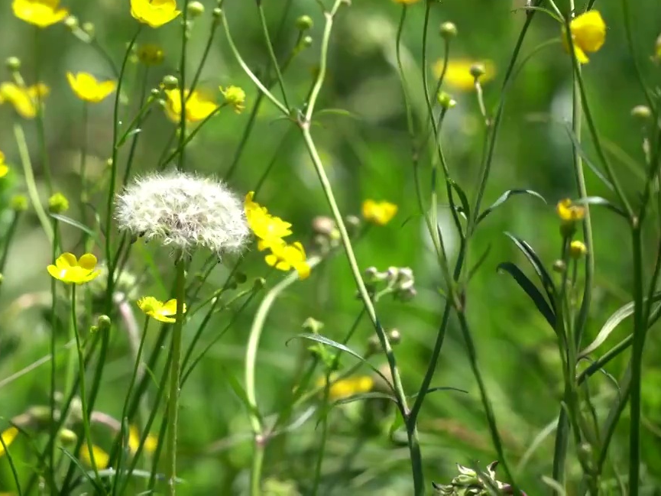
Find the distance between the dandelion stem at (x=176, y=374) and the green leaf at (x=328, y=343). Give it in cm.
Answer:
approx. 4.9 centimeters
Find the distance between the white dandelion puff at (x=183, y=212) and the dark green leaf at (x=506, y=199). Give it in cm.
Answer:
approx. 10.3 centimeters
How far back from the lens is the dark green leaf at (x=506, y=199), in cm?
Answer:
approx. 49.4 centimeters
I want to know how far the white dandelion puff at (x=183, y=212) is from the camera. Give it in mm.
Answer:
approx. 520 millimeters
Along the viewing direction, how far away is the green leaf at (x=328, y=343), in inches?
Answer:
approx. 20.0 inches
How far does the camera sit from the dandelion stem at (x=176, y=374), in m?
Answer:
approx. 0.511 meters
